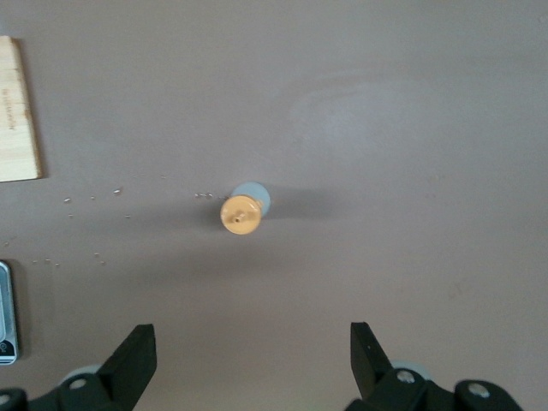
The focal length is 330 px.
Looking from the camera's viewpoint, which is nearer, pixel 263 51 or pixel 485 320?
pixel 263 51

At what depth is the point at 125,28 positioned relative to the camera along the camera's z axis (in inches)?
22.22

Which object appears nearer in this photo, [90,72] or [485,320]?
[90,72]

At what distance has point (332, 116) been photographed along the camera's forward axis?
0.581 m

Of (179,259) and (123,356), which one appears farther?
(179,259)

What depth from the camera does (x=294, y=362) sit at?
0.646 m

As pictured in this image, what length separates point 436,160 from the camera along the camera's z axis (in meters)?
0.591

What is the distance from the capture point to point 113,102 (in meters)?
0.581

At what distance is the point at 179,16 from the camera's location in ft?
1.838

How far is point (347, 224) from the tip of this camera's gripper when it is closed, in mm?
467

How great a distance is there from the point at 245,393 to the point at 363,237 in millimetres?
389

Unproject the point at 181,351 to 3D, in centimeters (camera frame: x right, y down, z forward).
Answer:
(-18.6, 28.3, 64.5)

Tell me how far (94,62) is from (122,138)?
136 millimetres

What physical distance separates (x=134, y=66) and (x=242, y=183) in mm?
276

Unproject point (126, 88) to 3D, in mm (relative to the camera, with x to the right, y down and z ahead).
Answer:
(-263, -208, 578)

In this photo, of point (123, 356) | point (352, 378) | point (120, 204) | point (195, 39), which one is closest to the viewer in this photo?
point (123, 356)

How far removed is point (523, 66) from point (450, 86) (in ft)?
0.418

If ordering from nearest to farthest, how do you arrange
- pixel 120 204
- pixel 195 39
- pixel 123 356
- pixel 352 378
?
pixel 123 356 → pixel 195 39 → pixel 120 204 → pixel 352 378

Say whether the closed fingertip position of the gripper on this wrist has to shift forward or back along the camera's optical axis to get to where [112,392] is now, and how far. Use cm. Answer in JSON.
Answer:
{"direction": "back", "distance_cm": 5.0}

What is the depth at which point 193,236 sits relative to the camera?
61.3 cm

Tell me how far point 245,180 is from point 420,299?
0.401m

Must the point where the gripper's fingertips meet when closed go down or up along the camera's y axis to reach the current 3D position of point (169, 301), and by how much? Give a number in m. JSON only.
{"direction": "down", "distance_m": 0.122}

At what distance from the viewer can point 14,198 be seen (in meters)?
0.605

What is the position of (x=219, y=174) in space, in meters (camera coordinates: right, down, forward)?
(-0.101, -0.059, 0.597)

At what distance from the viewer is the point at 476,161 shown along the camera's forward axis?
590mm

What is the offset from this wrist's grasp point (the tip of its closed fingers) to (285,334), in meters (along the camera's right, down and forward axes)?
(0.029, 0.186, 0.474)

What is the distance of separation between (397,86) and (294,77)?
181mm
